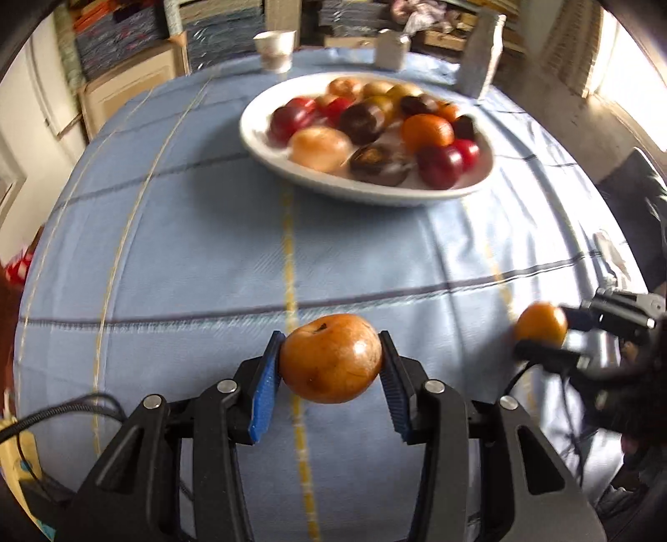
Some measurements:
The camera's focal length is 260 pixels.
Question: Need to know if point column 507, row 236 is further from the camera than point column 483, row 345.
Answer: yep

Question: Along the viewing direction, how far away is point column 427, row 364?
Answer: 14.0 centimeters

Question: Is point column 406, row 278 less than 42 centimeters out from the lens?
Answer: yep

Question: Checking: how far is point column 295, row 305 from my camera right now?
Answer: 15.7 centimeters

Question: Could you estimate how far point column 290, row 328 is from the camera?
Answer: 15.0 centimeters

Question: Point column 515, row 387 — depth?
Answer: 13.0 centimeters

